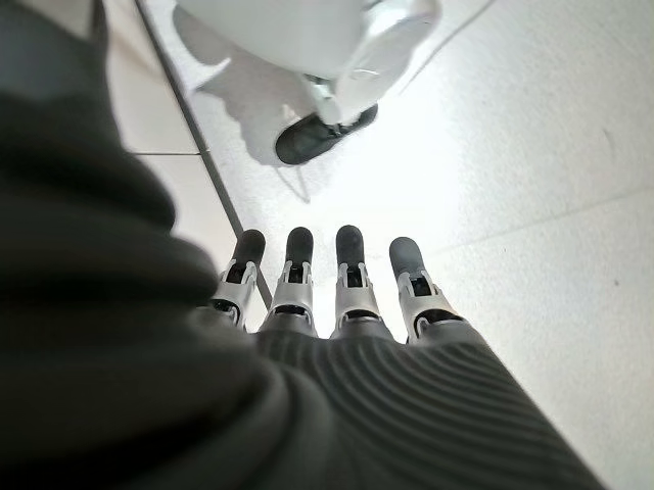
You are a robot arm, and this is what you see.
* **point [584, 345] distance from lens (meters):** 0.553
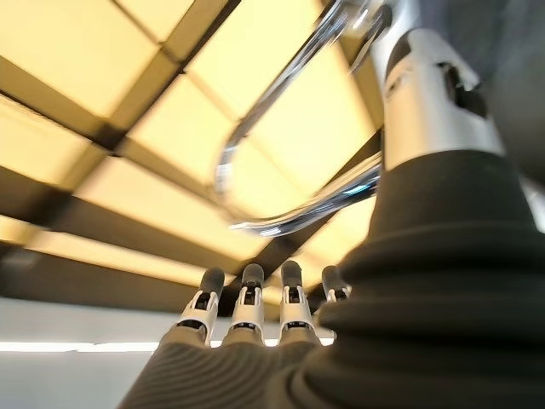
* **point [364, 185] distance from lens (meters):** 0.281
